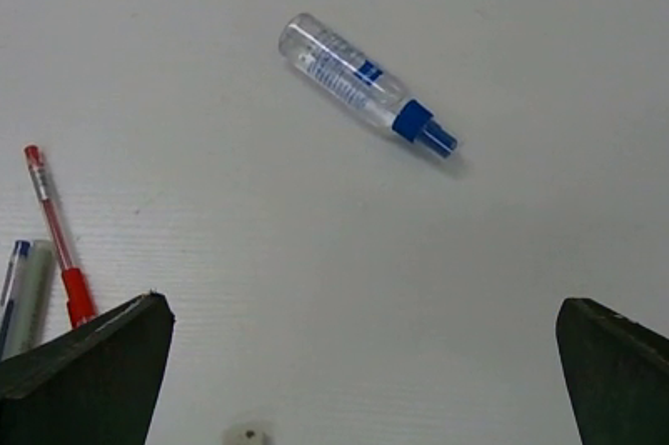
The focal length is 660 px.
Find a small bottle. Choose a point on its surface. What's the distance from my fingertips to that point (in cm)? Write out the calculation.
Where the fingertips would meet: pixel (359, 311), depth ~ 14.9 cm
Small bottle: pixel (374, 95), depth ~ 39.4 cm
Ahead = object depth - fingertip depth = 39.4 - 14.9 = 24.5 cm
Right of the fingertips ~ 0.9 cm
Down from the fingertips ~ -9.5 cm
Distance = sqrt(ahead**2 + right**2 + down**2) = sqrt(24.5**2 + 0.9**2 + (-9.5)**2) = 26.3 cm
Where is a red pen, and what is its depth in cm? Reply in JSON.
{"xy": [82, 305], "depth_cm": 35.0}
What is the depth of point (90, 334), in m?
0.116
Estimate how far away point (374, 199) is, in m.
0.396
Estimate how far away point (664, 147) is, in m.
0.426
